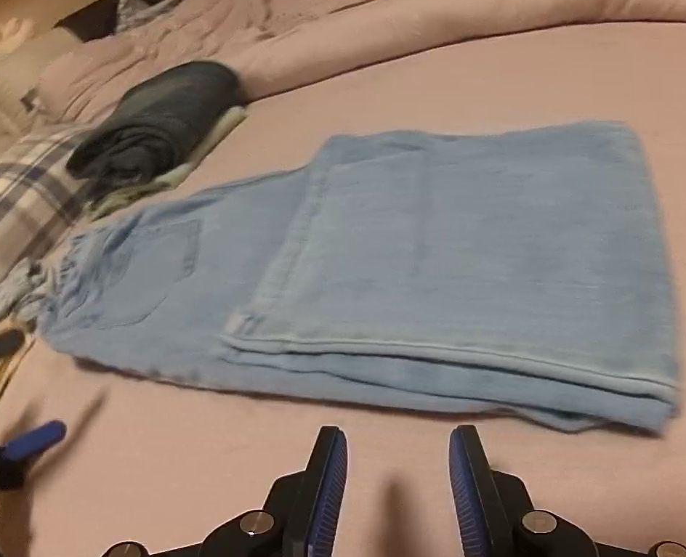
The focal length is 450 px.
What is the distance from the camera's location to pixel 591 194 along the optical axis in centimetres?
20.9

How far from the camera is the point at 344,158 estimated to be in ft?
1.08

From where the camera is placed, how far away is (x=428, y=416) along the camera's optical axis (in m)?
0.17

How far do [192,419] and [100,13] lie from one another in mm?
1353

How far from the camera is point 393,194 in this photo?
11.05 inches

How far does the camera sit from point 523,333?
0.564 ft

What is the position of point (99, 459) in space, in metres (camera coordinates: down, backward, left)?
(0.107, -0.238, 0.157)

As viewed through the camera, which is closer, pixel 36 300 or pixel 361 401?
pixel 361 401

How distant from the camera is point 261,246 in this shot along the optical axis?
0.30m

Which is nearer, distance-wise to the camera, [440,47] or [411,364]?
[411,364]

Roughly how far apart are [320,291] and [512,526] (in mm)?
180

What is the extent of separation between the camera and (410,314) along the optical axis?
0.21 metres

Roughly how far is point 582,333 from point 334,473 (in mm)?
116

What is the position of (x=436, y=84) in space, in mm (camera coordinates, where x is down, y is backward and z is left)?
(-196, -416, -87)

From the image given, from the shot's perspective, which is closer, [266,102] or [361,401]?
[361,401]

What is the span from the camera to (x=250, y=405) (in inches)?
8.49

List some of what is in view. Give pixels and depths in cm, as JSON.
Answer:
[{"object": "light-blue jeans", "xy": [446, 269], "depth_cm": 21.7}]

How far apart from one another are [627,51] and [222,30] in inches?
36.07
